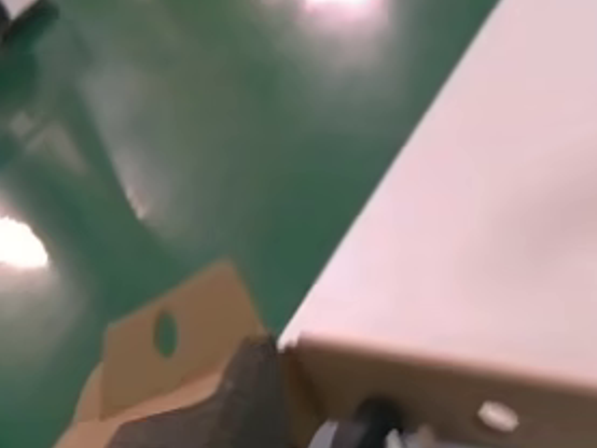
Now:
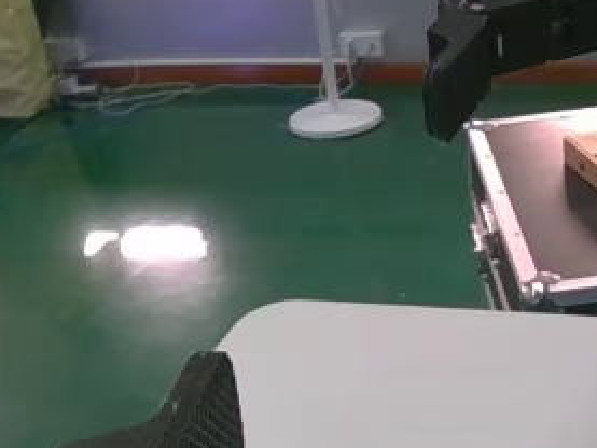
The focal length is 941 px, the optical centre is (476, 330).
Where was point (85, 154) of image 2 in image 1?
out of view
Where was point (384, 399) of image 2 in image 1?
out of view
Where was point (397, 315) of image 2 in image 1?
out of view
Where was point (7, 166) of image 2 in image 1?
out of view
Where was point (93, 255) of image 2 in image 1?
out of view
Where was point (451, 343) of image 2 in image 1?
out of view
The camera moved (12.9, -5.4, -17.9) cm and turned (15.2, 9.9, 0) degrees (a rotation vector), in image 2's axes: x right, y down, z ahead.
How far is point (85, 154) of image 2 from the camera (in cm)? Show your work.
Match in image 1: out of view, so can't triangulate
Estimated depth ≈ 336.9 cm
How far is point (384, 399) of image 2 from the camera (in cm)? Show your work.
Match in image 1: out of view, so can't triangulate
Estimated depth ≈ 75.9 cm
